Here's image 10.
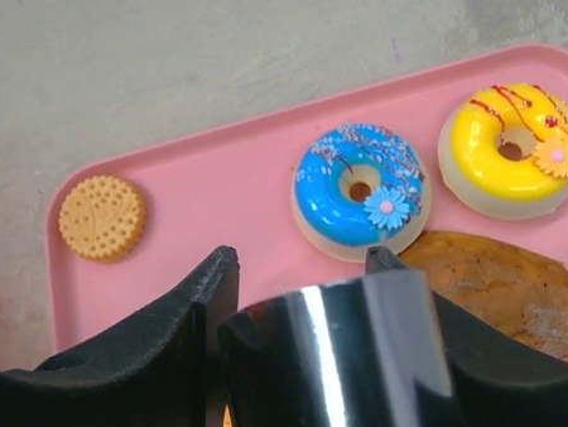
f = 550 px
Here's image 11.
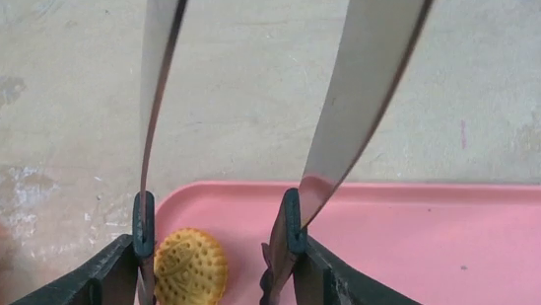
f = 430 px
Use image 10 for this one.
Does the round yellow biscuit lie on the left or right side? left
